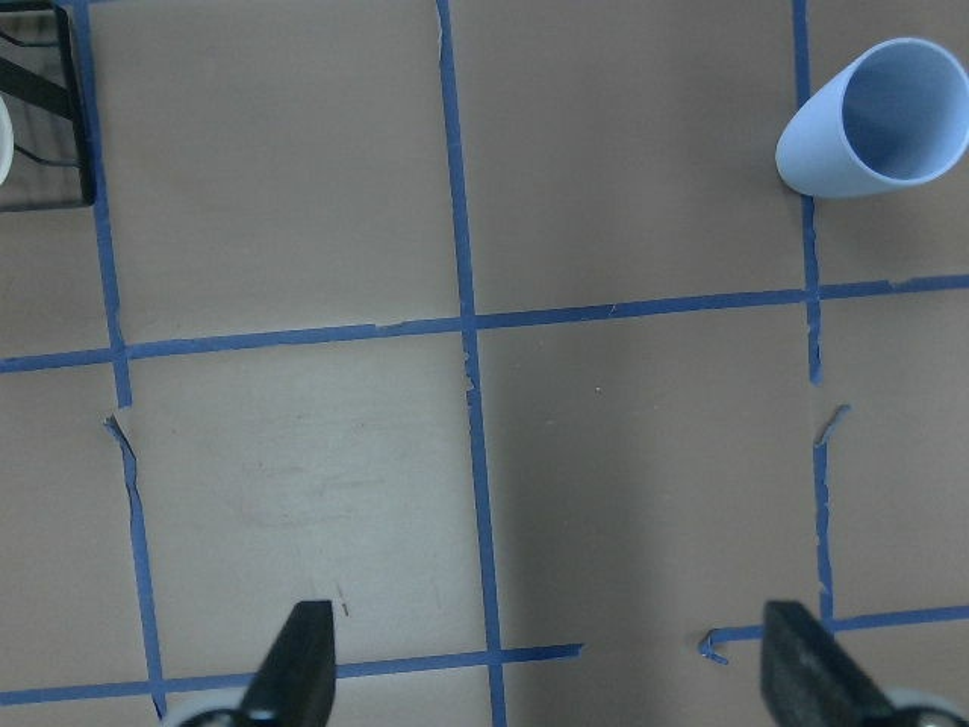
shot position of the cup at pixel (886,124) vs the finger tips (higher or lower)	higher
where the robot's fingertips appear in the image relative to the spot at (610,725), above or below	above
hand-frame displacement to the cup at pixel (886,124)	right: 238 millimeters / up: 177 millimeters / forward: 308 millimeters
